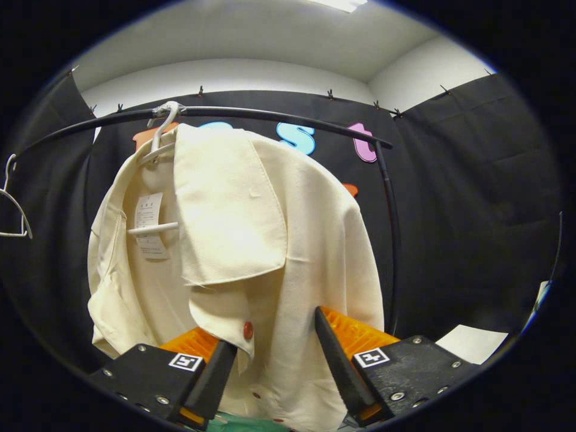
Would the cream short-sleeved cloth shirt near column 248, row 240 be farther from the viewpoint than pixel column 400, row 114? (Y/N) N.
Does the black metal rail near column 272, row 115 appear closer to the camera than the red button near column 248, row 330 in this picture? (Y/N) N.
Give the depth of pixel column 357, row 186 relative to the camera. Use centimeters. 97.5
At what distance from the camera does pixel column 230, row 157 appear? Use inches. 4.9
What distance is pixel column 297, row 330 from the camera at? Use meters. 0.107
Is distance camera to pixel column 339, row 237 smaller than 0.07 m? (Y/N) N.
